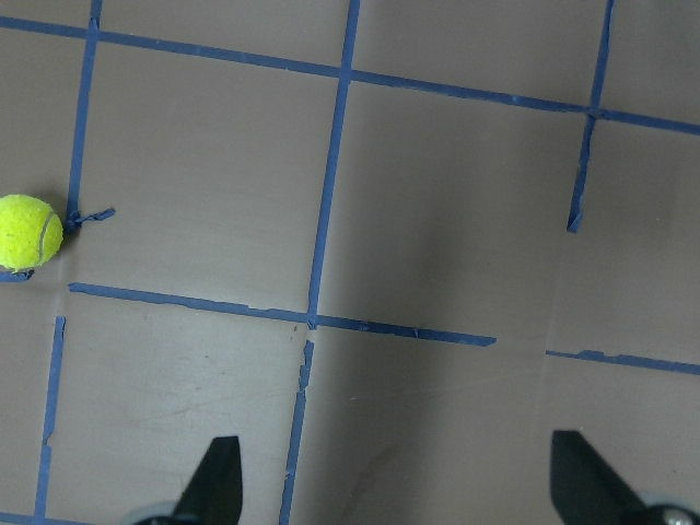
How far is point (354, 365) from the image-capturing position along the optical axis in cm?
50.4

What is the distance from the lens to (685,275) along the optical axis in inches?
20.06

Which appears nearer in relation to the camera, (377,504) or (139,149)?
(139,149)

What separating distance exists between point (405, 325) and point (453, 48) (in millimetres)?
273

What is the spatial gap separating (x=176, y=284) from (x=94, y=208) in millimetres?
106

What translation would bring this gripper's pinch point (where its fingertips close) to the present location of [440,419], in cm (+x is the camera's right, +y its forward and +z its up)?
(7.4, 35.0, -10.1)

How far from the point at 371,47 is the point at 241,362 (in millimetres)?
331

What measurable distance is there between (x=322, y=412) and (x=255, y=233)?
190 mm

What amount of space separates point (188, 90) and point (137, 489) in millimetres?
397

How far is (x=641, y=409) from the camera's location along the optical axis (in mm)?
517

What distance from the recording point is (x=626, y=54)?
49.3 centimetres

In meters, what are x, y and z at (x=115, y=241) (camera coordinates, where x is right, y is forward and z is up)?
(-0.231, 0.488, 0.020)

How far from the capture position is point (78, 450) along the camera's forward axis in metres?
0.501

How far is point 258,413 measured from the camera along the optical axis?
504 mm

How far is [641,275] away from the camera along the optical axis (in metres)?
0.508

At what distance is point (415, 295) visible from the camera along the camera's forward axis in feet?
1.647

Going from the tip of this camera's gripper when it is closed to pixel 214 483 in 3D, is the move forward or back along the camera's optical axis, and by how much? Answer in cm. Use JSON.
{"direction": "back", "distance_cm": 4.0}

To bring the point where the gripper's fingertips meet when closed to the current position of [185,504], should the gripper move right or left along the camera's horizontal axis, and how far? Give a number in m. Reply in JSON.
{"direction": "left", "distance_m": 0.049}

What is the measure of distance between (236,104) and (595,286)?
15.57 inches

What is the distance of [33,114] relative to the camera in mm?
477

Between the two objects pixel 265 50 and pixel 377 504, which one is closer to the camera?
pixel 265 50

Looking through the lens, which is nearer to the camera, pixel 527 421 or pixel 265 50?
pixel 265 50

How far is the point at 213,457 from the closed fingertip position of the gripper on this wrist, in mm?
57

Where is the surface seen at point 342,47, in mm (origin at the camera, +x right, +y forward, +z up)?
(-11, 483, 205)

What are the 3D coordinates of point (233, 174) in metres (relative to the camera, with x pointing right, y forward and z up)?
(-0.117, 0.488, 0.084)
